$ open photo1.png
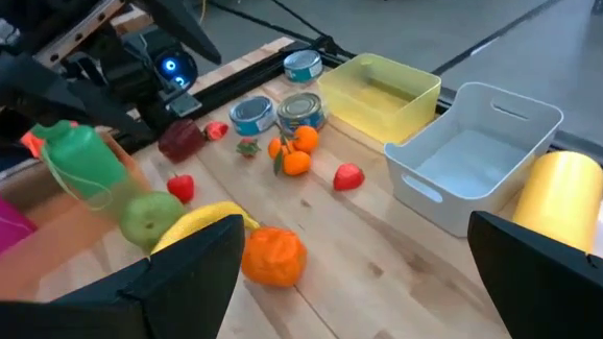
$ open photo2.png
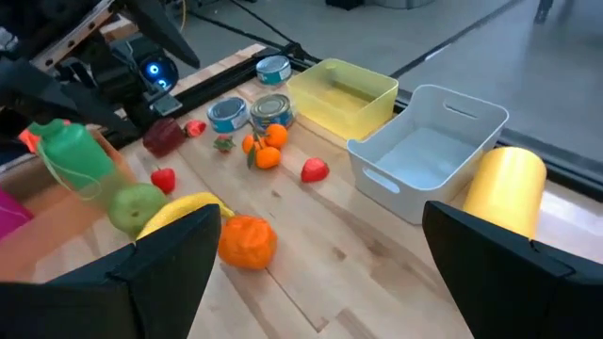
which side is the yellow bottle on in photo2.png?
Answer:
Right.
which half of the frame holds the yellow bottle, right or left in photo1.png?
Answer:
Right.
